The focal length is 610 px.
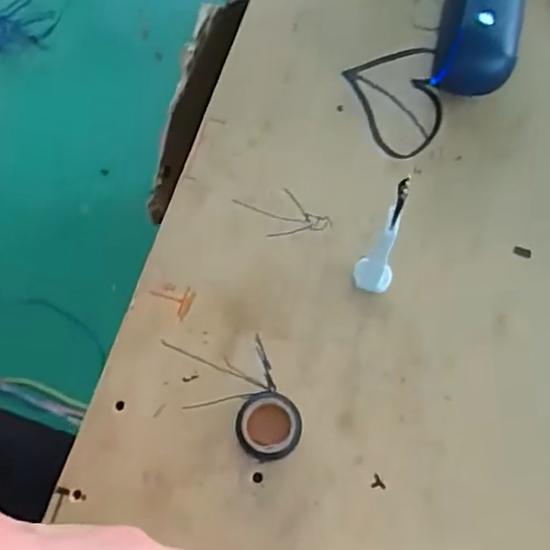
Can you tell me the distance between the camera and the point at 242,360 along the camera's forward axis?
0.459 metres

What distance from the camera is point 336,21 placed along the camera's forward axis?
58.0 cm

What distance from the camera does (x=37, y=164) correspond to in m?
1.436

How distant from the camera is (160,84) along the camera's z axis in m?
1.514

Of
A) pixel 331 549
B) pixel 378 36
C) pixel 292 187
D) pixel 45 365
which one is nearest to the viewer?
pixel 331 549

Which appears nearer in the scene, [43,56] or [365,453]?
[365,453]

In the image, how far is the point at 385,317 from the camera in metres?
0.471

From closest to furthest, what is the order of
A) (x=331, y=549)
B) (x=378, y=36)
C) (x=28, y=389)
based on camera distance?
1. (x=331, y=549)
2. (x=378, y=36)
3. (x=28, y=389)

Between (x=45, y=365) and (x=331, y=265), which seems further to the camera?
(x=45, y=365)

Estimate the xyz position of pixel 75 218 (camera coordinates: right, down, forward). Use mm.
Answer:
(-459, -130, 1407)

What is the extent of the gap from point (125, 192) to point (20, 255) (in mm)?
275

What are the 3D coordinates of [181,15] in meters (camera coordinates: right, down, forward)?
(-0.234, -0.647, 1.532)

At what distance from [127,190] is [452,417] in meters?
1.120

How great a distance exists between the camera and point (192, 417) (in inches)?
17.39

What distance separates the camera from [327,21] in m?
0.579

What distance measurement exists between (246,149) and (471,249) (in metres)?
0.200

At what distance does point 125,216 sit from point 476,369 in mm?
1101

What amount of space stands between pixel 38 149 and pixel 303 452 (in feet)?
4.061

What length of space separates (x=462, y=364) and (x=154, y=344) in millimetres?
231

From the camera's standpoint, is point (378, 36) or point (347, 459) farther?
point (378, 36)

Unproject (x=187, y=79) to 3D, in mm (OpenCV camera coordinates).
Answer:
(-124, -276, 868)

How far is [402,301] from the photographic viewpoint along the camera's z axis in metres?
0.476

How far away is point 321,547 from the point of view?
0.415m
